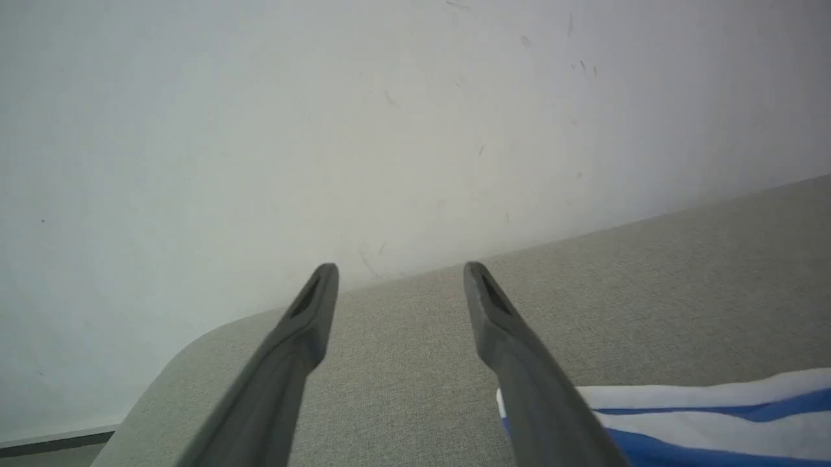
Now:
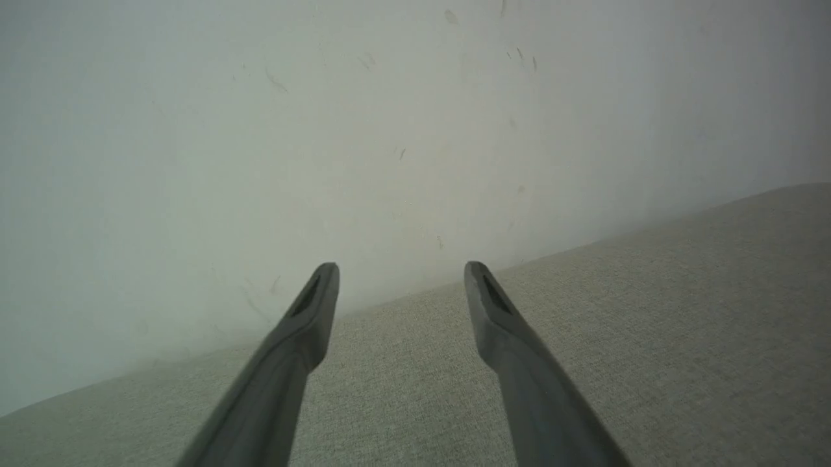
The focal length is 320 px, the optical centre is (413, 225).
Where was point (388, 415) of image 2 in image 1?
hidden
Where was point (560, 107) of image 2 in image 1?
[617, 106]
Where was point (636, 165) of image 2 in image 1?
[688, 153]
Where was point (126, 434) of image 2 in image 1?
hidden
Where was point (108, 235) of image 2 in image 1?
[274, 210]
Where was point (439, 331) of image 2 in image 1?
[512, 280]
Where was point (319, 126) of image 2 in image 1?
[420, 130]
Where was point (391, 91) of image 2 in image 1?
[475, 101]
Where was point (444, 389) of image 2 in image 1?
[518, 311]
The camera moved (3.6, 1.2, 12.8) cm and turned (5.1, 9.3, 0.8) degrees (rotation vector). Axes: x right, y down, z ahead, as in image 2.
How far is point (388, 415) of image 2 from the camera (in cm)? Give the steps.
In image 1: hidden, so can't triangulate
Estimated depth ≈ 19.4 cm
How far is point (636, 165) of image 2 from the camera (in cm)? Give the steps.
In image 1: (688, 153)
Lens distortion: too large to triangulate
Estimated depth ≈ 47.5 cm
